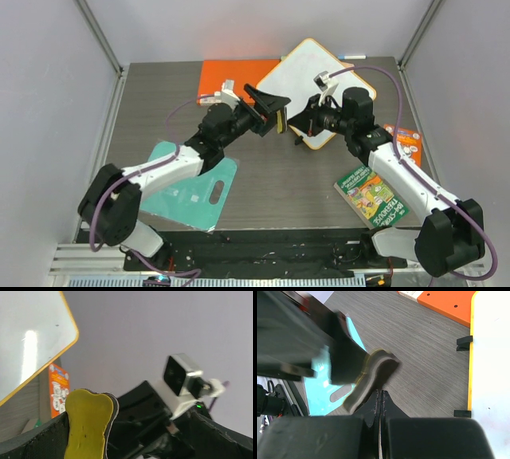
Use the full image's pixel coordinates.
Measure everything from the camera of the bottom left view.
> The yellow bone-shaped eraser seen at column 86, row 436 is on the left or the right of the end effector?
left
